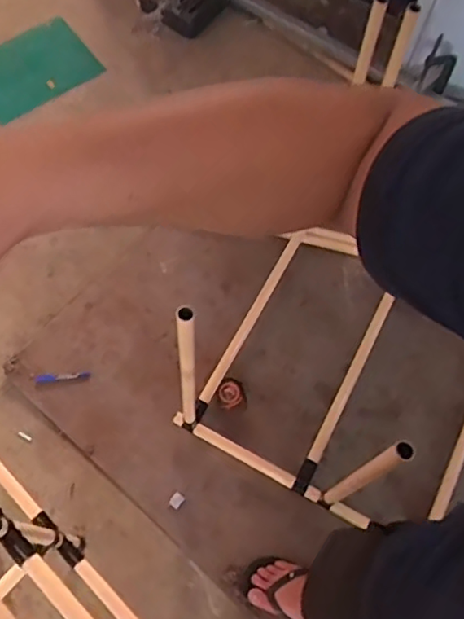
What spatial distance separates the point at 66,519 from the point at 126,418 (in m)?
0.269

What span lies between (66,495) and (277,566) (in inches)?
20.37

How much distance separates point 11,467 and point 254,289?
2.497ft

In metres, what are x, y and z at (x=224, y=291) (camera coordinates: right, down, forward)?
(-0.021, -0.047, 1.593)

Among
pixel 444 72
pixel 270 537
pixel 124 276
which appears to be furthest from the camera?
pixel 444 72

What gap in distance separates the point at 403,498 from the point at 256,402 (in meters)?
0.441

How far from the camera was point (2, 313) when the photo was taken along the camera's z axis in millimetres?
1606

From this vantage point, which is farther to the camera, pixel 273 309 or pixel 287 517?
pixel 273 309

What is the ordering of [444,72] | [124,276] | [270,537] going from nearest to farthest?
[270,537], [124,276], [444,72]

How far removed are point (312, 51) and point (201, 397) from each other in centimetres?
137.1

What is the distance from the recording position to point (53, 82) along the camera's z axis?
2.014m

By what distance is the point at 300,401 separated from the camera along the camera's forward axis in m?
1.538

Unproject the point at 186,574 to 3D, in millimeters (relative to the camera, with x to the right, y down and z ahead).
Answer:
(-104, 605, 1366)

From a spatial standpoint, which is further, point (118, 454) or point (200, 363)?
point (200, 363)

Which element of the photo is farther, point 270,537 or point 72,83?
point 72,83

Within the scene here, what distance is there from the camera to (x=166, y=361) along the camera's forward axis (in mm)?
1489

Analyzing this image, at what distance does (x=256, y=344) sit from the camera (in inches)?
62.10

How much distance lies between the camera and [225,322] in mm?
1617

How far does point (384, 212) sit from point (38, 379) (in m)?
1.351

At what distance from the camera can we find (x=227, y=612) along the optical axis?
133.6 centimetres

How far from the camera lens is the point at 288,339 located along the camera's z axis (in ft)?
5.250

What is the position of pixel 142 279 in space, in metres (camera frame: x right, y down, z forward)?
(-0.241, -0.079, 1.576)

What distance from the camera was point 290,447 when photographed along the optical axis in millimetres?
1480
